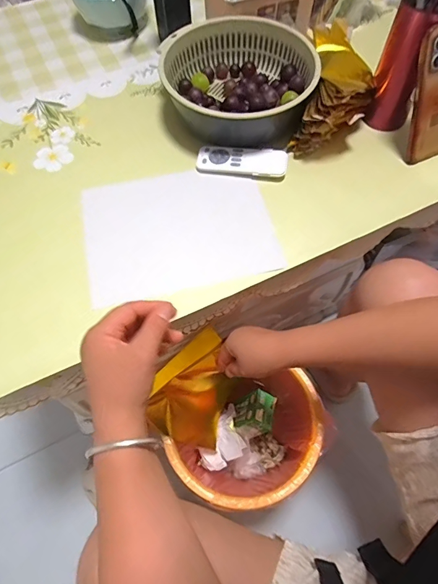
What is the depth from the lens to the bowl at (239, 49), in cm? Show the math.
Edge pixels: (159, 76), (320, 76)
Actual span across the view ~ 24.0 cm
Apparent span = 320 - 159 = 161 px
Focal length ~ 390 px
Depth = focal length * actual span / apparent span = 390 * 24.0 / 161 = 58.1 cm
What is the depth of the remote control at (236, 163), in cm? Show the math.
Edge pixels: (197, 158), (287, 166)
Actual span across the view ~ 13.0 cm
Apparent span = sqrt((287 - 197)**2 + (166 - 158)**2) = 90 px
Depth = focal length * actual span / apparent span = 390 * 13.0 / 90 = 56.3 cm
